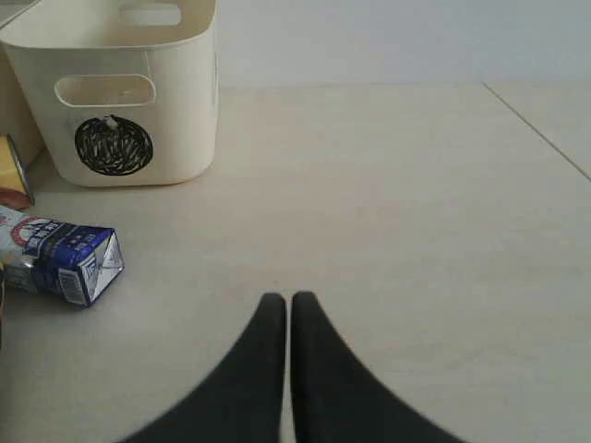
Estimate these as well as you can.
the carton @ (60, 263) forward distance from tips along the approach axis - 179 mm
the carton @ (60, 263) left-right offset from the gripper axis - Left by 156 mm
